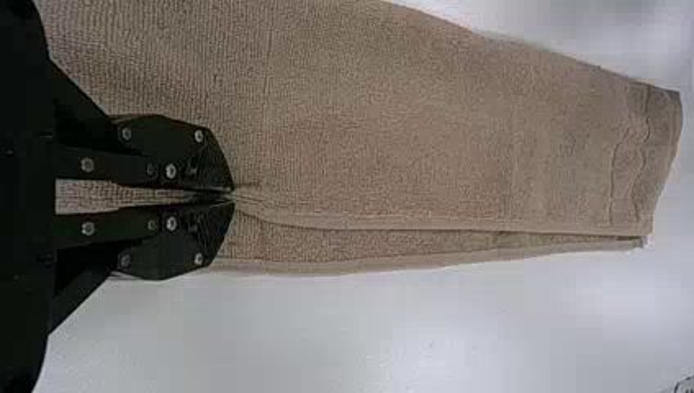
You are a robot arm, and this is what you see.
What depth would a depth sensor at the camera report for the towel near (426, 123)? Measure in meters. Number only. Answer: 0.266
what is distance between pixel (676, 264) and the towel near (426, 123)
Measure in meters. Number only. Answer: 0.402
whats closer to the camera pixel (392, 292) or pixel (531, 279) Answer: pixel (392, 292)
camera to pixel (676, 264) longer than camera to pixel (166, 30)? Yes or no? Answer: Yes.
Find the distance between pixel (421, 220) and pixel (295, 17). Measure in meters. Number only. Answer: 0.165
